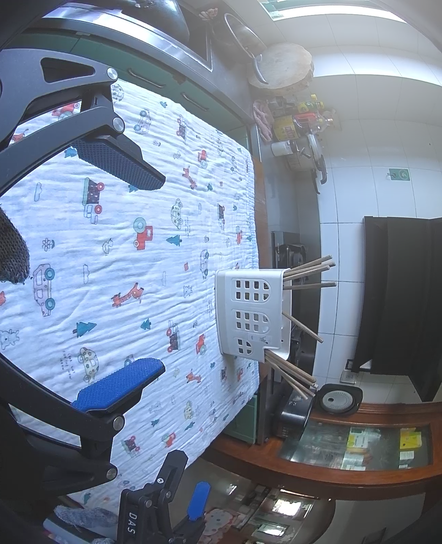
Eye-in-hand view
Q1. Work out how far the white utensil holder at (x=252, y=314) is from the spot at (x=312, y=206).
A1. roughly 92.4 cm

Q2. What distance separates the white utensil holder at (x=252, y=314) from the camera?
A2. roughly 39.2 cm

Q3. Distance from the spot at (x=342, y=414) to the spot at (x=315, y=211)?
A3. roughly 126.7 cm

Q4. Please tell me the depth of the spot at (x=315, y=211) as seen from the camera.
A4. roughly 105.6 cm

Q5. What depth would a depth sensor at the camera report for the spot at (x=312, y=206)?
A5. roughly 105.9 cm

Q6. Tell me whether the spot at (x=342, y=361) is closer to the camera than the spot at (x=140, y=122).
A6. no

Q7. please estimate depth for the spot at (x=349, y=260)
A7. roughly 101.3 cm

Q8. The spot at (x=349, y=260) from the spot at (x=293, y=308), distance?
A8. roughly 42.1 cm

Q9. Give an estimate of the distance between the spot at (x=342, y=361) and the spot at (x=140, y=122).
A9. roughly 145.5 cm

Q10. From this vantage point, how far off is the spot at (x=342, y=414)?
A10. roughly 94.5 cm

